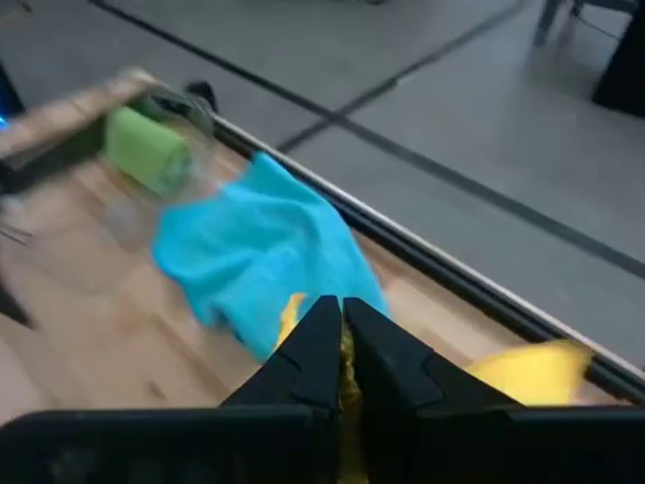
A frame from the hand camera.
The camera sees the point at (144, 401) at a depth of 15.3 inches.
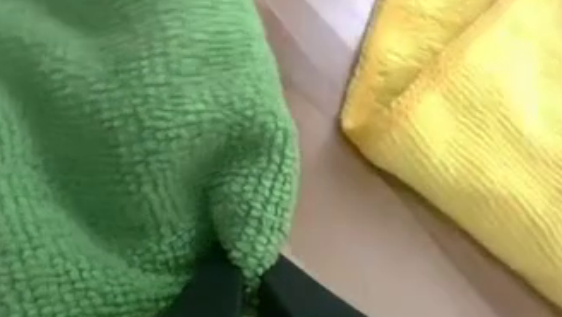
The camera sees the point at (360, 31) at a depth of 6.9 inches.
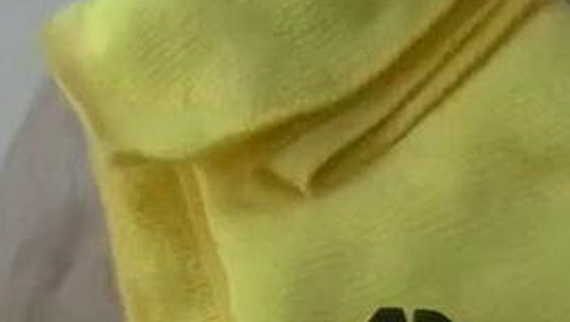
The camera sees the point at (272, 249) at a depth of 4.8 inches.
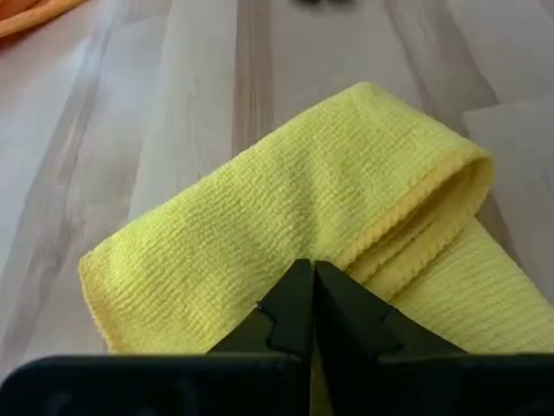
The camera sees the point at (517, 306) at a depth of 3.4 inches.
